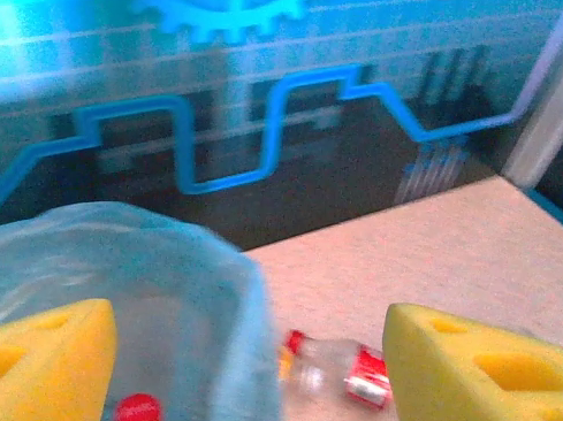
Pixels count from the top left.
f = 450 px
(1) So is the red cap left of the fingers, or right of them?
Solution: left
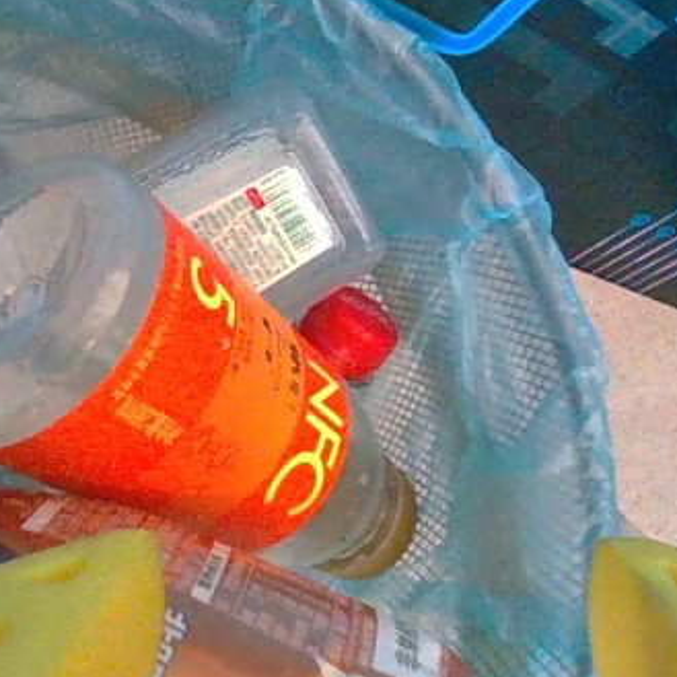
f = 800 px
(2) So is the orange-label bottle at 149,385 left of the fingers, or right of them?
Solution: left
